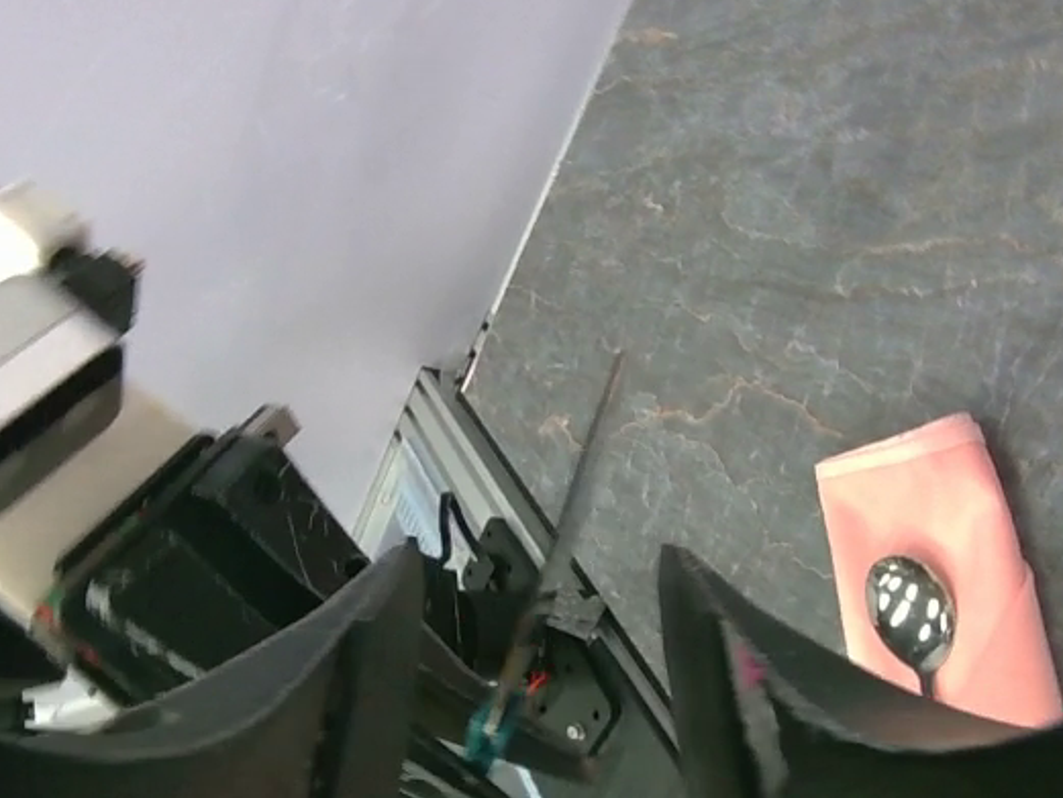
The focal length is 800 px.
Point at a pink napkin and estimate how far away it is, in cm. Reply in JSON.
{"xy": [919, 492], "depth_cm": 34.1}
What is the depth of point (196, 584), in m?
0.184
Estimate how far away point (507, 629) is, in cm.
53.1
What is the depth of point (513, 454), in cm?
63.8
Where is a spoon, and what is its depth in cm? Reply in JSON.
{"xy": [910, 605], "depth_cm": 33.1}
